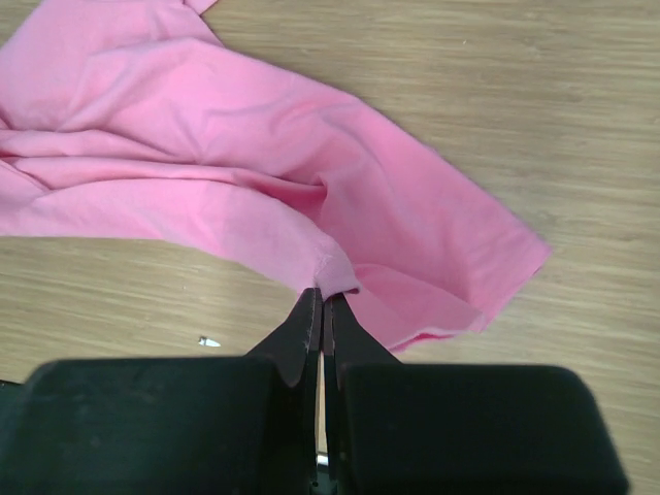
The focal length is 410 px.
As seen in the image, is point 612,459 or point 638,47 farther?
point 638,47

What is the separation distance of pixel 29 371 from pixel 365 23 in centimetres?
50.6

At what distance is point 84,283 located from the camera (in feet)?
1.368

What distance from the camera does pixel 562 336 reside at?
33.7cm

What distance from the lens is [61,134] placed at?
1.181ft

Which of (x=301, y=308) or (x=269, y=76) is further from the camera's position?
(x=269, y=76)

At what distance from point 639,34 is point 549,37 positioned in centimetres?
6.0

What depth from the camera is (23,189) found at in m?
0.378

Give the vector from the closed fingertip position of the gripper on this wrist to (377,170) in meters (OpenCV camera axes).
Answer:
(0.041, -0.080, 0.179)

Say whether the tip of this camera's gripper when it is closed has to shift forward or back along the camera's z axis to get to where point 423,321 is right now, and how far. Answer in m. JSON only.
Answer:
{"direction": "forward", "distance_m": 0.187}

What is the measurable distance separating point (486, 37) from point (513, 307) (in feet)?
0.715

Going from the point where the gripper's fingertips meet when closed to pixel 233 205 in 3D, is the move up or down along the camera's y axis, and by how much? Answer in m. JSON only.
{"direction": "up", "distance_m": 0.053}

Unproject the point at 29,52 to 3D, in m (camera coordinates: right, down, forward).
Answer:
(-0.271, -0.175, 0.359)

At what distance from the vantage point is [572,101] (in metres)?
0.305

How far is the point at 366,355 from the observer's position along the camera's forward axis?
0.085 metres

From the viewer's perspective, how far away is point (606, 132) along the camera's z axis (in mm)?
304

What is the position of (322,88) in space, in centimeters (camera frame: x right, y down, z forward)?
(-0.7, -12.8, 32.4)

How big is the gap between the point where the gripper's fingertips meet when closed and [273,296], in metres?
0.238

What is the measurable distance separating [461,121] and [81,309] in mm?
417

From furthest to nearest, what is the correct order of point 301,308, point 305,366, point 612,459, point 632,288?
1. point 632,288
2. point 301,308
3. point 305,366
4. point 612,459

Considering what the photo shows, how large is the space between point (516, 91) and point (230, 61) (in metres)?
0.230

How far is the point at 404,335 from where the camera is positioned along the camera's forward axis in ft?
1.133

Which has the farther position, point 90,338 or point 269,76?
point 90,338

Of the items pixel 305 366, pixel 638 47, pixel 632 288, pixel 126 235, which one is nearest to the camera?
pixel 305 366

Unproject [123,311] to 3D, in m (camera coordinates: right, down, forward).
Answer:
(-0.215, 0.067, 0.414)

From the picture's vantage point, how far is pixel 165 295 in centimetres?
40.1

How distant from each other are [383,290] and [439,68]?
183 millimetres
